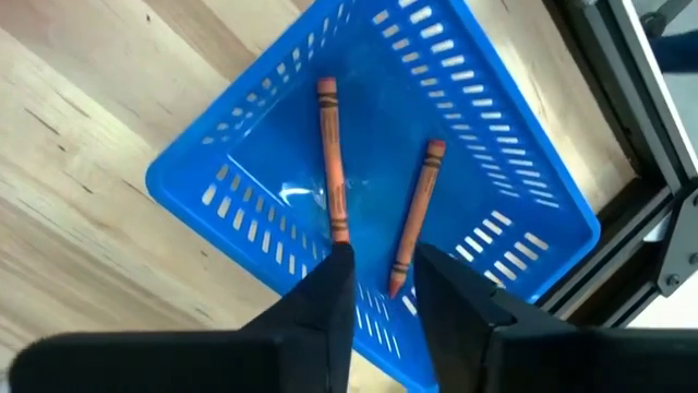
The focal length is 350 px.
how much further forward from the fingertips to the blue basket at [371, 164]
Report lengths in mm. 80 mm
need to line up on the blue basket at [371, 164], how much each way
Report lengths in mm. 3 mm to the left; 7 mm up
